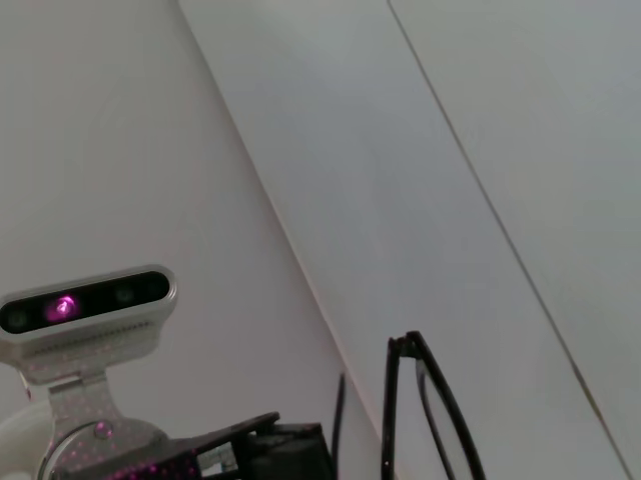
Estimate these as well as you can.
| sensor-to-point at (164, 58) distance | 0.783 m. |
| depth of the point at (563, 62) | 0.408 m. |
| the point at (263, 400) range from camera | 0.773 m. |
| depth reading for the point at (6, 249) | 0.686 m. |
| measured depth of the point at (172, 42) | 0.792 m. |
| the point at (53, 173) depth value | 0.713 m. |
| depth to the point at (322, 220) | 0.756 m. |
